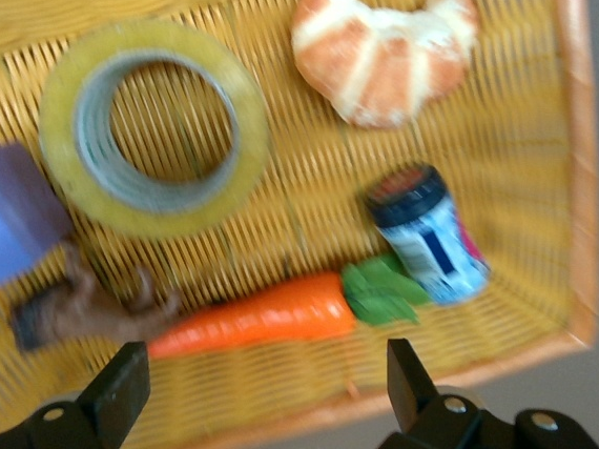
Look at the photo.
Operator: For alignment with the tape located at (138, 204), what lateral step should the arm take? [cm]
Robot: 7.4 left
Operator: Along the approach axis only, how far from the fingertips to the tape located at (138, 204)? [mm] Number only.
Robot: 63
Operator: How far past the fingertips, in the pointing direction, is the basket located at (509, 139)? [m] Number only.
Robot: 0.088
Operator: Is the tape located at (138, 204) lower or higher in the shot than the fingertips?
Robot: higher
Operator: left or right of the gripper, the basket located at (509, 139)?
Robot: right
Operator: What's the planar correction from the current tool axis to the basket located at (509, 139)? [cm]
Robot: 14.0 right; 8.5 up
